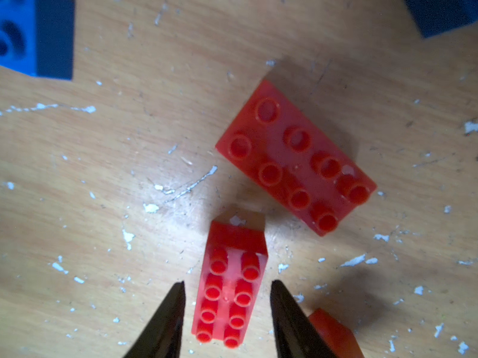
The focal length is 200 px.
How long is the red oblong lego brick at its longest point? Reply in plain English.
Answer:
Along its longest axis, the red oblong lego brick measures 6.3 centimeters.
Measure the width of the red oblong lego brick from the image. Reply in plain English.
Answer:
The width of the red oblong lego brick is 3.1 centimeters.
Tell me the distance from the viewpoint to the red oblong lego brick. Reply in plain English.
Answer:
As far as I can tell, the red oblong lego brick is 10.6 centimeters from the camera.
